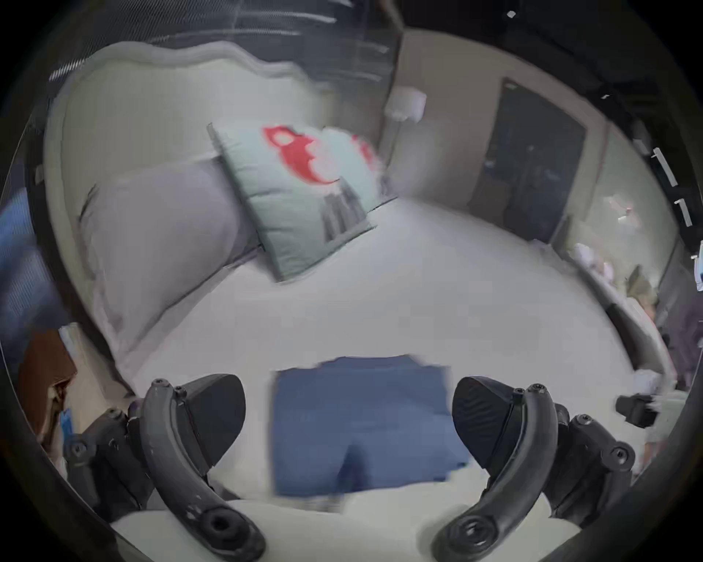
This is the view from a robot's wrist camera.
range to pixel <397, 142> - 7.5 feet
distance camera to pixel <502, 221> - 5.2 feet
pixel <313, 247> distance from lens - 1.4 feet
line length pixel <430, 278> to pixel <248, 257> - 1.5 feet
pixel <430, 278> or pixel <505, 147> farther away - pixel <505, 147>
nearer item, pixel <248, 257> vs pixel <446, 172> - pixel <248, 257>
direct distance pixel <446, 172>–pixel <505, 147> - 3.0 feet
pixel <502, 221>–pixel <313, 247> distance - 6.5 feet
